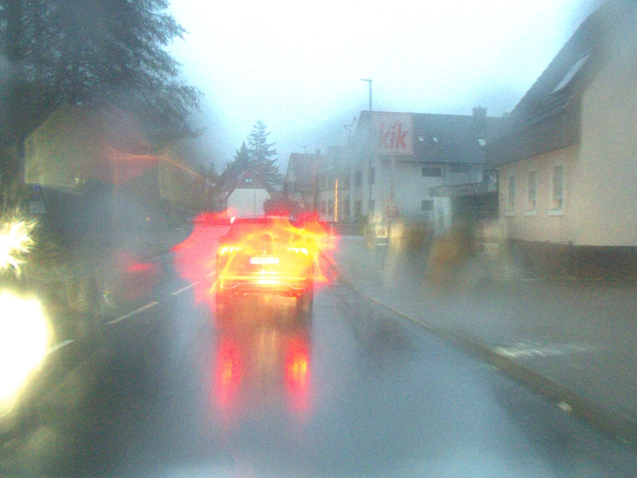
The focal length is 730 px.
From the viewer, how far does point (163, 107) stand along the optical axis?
2715 cm

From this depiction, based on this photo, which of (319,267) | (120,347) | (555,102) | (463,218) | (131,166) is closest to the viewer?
(120,347)

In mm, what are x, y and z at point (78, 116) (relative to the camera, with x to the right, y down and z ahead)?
(-6901, -3368, 20698)

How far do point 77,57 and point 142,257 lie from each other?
7.79 m

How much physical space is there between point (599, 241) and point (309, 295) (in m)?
9.99

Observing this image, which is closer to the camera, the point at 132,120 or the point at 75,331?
the point at 75,331

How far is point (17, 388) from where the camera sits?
6.83 m

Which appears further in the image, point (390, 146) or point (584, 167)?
point (390, 146)

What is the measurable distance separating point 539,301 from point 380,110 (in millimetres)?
24418

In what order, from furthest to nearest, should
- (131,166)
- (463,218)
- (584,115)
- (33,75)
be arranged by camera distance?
(463,218), (131,166), (33,75), (584,115)

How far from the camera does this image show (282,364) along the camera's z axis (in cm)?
1246

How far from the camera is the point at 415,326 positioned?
10885mm

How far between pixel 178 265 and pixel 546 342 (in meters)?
6.32

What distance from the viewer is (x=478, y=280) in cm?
1829

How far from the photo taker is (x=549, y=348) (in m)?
8.31

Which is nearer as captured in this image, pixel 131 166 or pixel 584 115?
pixel 584 115

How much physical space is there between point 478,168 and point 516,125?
43.0 meters

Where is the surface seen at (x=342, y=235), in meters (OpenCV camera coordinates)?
(1.94, -0.27, 58.31)

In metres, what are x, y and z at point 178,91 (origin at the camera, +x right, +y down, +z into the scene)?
(-5.36, -5.35, 27.55)

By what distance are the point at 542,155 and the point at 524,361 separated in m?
15.9

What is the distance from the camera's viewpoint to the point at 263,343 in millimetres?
12416

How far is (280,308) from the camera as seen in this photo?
40.7 feet

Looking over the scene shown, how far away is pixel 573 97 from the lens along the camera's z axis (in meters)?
19.2
